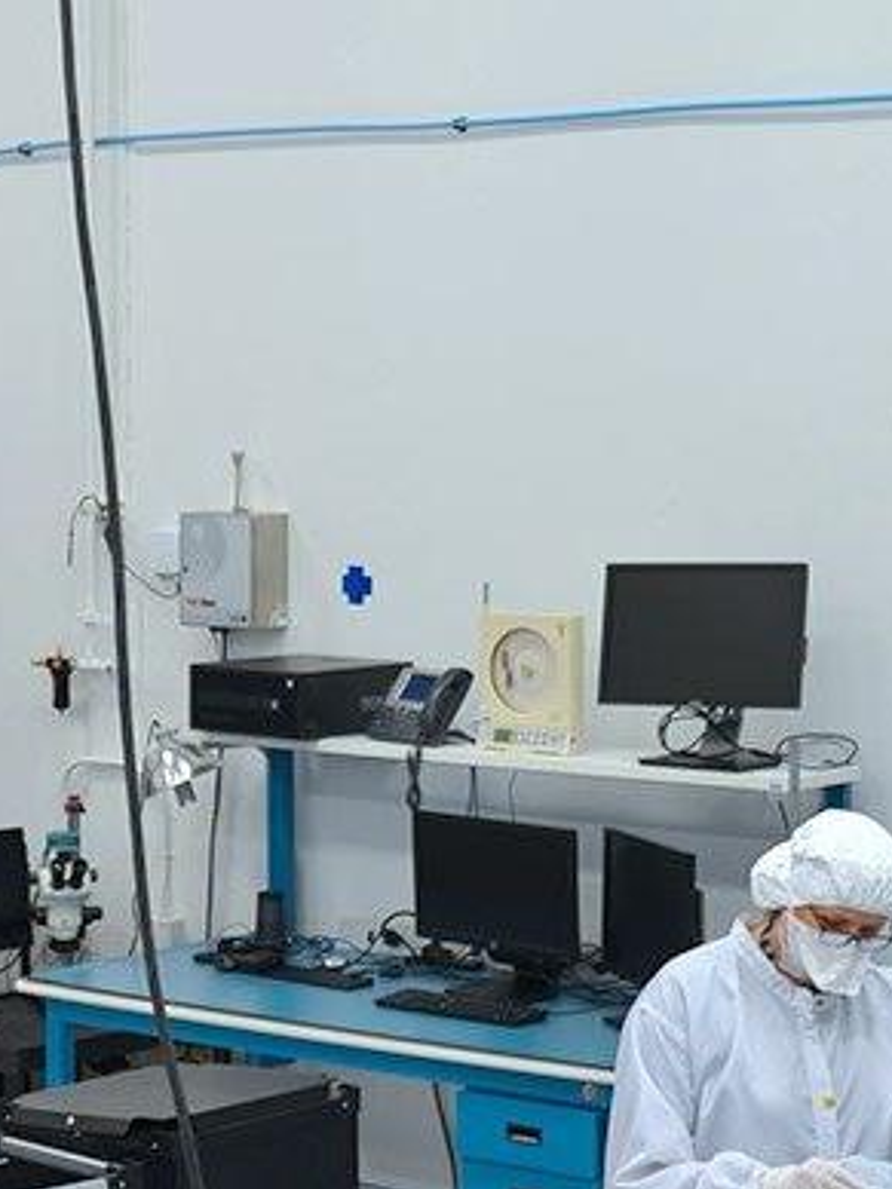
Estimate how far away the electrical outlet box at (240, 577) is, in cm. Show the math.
Opposite edges: (233, 509), (233, 631)
Real size across the view ≈ 28.1 cm
Size in the image = 631 - 509 = 122 px
Focal length ≈ 2940 px
Depth = focal length · real size / size in the image = 2940 · 28.1 / 122 = 677.2 cm
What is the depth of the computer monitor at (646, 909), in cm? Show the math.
Opposite edges: (643, 837), (640, 988)
Real size across the view ≈ 29.8 cm
Size in the image = √((643 - 640)² + (988 - 837)²) = 151 px
Depth = focal length · real size / size in the image = 2940 · 29.8 / 151 = 580.2 cm
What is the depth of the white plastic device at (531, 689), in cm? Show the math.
Opposite edges: (531, 613), (531, 748)
Real size across the view ≈ 28.2 cm
Size in the image = 748 - 613 = 135 px
Depth = focal length · real size / size in the image = 2940 · 28.2 / 135 = 614.1 cm
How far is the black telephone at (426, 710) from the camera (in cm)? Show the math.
Opposite edges: (366, 731), (472, 672)
Real size across the view ≈ 26.1 cm
Size in the image = √((472 - 366)² + (731 - 672)²) = 121 px
Depth = focal length · real size / size in the image = 2940 · 26.1 / 121 = 634.2 cm
